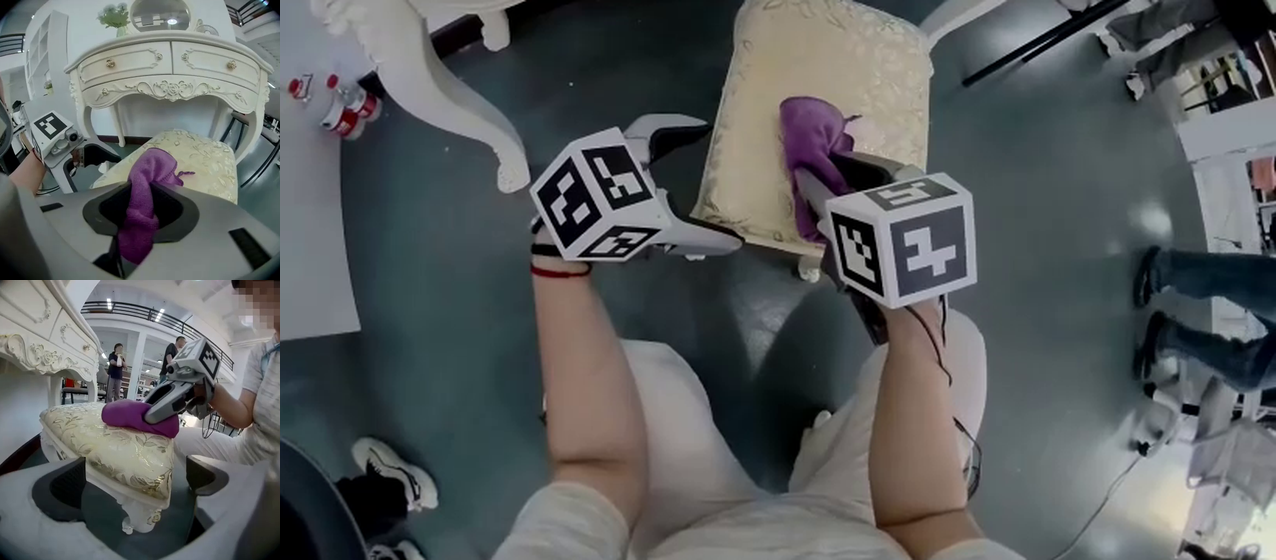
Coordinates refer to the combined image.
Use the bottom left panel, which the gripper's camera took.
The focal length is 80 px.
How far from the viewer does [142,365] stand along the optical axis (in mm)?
2291

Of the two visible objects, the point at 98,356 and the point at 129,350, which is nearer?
the point at 98,356

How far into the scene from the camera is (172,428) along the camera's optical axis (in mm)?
154

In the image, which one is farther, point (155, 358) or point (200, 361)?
point (155, 358)

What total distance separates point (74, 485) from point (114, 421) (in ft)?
0.35

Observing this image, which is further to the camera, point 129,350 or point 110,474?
point 129,350

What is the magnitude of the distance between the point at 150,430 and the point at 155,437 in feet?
0.05

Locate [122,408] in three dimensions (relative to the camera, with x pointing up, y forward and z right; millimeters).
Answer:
(20, 139, -29)

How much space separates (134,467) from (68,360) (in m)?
0.39

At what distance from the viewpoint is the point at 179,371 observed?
146mm

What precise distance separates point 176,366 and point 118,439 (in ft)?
0.58

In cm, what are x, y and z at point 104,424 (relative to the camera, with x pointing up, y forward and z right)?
(-0.9, 15.0, -6.5)

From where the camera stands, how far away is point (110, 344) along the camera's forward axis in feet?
9.31

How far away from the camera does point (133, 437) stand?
0.13m

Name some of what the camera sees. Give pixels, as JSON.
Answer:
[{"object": "scrolled leg", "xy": [139, 520]}, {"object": "dark balcony railing", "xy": [143, 314]}]

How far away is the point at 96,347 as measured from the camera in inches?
14.18

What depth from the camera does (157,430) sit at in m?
0.15

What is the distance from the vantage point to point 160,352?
3140mm
